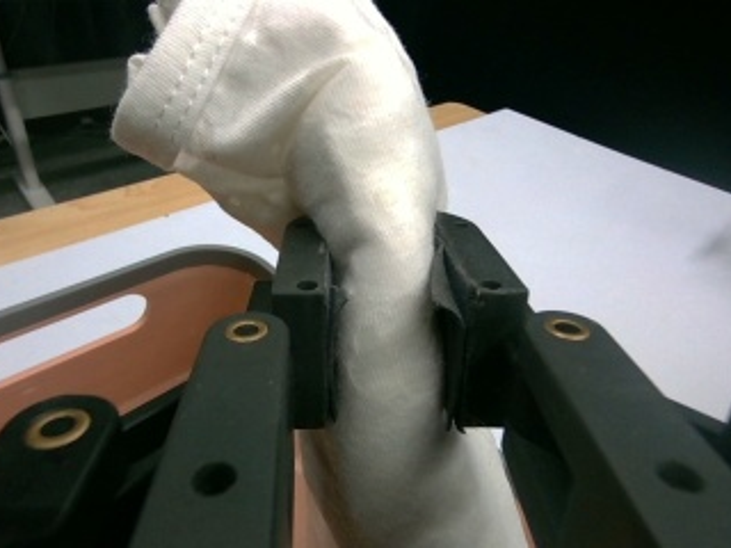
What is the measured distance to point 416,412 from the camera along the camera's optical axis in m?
0.094

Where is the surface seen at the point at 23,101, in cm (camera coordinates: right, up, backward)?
(-103.4, 52.2, -144.3)

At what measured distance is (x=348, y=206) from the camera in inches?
3.86

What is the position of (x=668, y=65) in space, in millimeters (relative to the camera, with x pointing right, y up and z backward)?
(483, 334, -810)

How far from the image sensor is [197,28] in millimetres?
96

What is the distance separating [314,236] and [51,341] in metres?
0.289

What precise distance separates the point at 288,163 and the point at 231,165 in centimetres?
1.2

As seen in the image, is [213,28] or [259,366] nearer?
[259,366]

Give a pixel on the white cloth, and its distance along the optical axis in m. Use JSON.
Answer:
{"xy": [373, 229], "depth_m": 0.097}

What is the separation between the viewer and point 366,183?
0.098 meters

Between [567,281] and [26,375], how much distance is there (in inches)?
16.73

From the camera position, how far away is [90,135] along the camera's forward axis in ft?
6.387

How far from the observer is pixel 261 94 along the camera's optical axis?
3.92 inches

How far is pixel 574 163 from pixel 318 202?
65.8 cm

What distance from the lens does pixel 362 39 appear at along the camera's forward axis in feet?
0.330

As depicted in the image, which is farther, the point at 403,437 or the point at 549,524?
the point at 403,437

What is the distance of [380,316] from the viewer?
0.307 ft

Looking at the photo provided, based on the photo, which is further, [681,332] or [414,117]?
[681,332]
